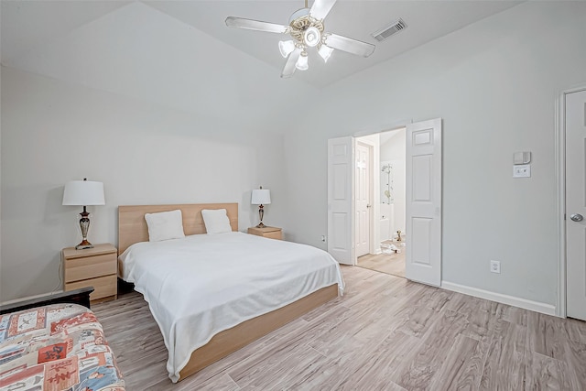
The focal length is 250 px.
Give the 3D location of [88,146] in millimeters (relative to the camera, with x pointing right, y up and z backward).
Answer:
(-2523, 598, -3070)

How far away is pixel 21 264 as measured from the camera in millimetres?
2676

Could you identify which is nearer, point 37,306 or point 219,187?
point 37,306

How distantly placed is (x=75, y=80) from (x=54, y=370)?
3.27 meters

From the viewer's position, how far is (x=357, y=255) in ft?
15.1

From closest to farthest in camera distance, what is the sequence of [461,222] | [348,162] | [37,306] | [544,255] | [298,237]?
1. [37,306]
2. [544,255]
3. [461,222]
4. [348,162]
5. [298,237]

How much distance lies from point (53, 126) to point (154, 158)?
3.55 feet

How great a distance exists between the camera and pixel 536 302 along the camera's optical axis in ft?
8.30

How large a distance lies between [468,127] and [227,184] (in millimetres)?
3637

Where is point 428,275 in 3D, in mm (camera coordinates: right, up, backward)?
(1764, -1040, -3252)

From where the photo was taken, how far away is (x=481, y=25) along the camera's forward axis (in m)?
2.81

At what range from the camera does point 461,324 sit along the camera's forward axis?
7.54 ft

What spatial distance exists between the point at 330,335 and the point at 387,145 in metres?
5.97

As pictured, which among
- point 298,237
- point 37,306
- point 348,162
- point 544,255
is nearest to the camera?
point 37,306

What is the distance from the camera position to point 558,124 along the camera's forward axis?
2410mm

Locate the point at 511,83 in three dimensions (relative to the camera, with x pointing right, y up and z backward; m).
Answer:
(2.33, 1.19, -2.66)

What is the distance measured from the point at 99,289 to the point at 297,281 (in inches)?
85.7

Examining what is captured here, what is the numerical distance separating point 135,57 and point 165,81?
0.44 metres

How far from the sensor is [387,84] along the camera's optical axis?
11.9ft

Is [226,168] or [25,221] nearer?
[25,221]

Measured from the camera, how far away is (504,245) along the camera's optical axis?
272 centimetres

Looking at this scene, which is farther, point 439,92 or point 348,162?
point 348,162

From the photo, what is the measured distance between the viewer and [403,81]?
3473 millimetres
